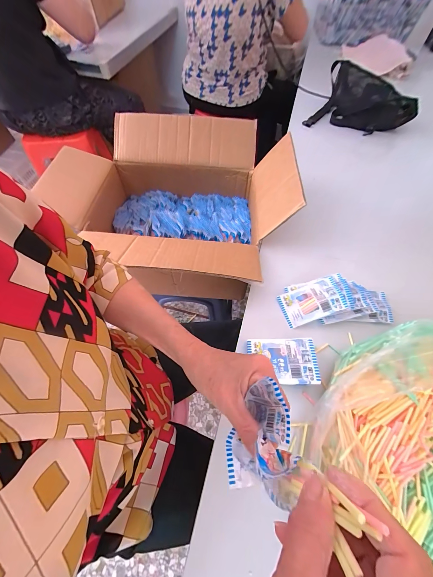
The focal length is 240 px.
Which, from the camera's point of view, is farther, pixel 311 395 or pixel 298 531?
pixel 311 395

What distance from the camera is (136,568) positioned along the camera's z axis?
2.502 feet

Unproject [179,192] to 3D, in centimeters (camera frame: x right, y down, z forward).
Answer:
(-11.5, -29.6, 73.0)

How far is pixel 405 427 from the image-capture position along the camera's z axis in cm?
29.6

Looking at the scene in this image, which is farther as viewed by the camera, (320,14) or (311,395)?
(320,14)

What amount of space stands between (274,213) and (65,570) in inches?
20.45

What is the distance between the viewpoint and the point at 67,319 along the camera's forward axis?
21.9cm

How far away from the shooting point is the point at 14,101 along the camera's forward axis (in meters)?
0.86

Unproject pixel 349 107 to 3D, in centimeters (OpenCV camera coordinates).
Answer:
(43.4, -59.1, 77.4)

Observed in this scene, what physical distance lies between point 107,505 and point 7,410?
8.67 inches

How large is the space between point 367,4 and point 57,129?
58.80 inches

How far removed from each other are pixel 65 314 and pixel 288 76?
137.2cm

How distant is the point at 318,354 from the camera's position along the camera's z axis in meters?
0.41

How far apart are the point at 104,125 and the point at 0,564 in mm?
1466

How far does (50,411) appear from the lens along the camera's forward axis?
0.19 m

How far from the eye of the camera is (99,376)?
0.800ft

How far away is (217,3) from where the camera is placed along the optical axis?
0.75 meters

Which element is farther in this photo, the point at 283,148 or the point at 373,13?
the point at 373,13

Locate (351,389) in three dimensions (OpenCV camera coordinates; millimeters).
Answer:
(180, 135, 316)

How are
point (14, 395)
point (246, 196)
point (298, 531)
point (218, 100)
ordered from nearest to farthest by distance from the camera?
1. point (298, 531)
2. point (14, 395)
3. point (246, 196)
4. point (218, 100)

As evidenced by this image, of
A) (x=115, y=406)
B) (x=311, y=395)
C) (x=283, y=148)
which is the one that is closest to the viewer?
(x=115, y=406)

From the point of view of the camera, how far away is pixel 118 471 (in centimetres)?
29.2

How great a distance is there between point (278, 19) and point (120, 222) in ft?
3.27
